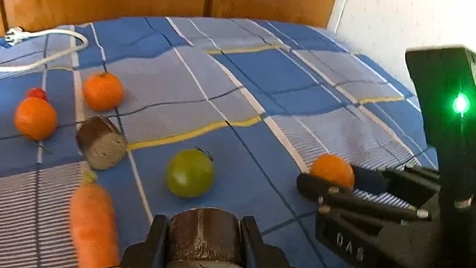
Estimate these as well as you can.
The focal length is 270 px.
If a radar at the camera scanned the scene, which of the small red tomato at 36,93 or the carrot at 94,231 would give the longer echo delay? Return JSON. Answer: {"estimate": "the small red tomato"}
If the small red tomato at 36,93 slid into the green tomato at 190,172, which way would the green tomato at 190,172 get knocked from the camera's view, left or right? Return JSON. Answer: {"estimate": "right"}
If the green tomato at 190,172 got shoved toward the small red tomato at 36,93, would it move to the right from the camera's view? Return JSON. Answer: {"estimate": "no"}
Going from the top of the image toward the bottom, which do you get to later: the small red tomato at 36,93 or the green tomato at 190,172? Return JSON. Answer: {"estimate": "the green tomato"}
Which way should I slide the crop box to centre the carrot at 94,231, left or right? Return JSON. Answer: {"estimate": "left"}
